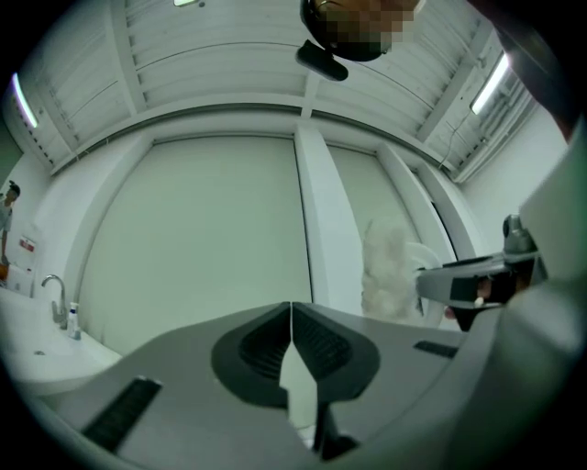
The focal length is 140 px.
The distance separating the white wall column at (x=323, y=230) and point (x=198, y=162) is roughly 1165 millimetres.
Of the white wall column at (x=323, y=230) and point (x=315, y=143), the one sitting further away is point (x=315, y=143).
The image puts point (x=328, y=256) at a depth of 576 millimetres.
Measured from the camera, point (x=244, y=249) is 712 millimetres away.
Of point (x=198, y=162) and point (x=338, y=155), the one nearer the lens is point (x=198, y=162).
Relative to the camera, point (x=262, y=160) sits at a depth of 1059 millimetres.
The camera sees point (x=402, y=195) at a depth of 1048 millimetres.
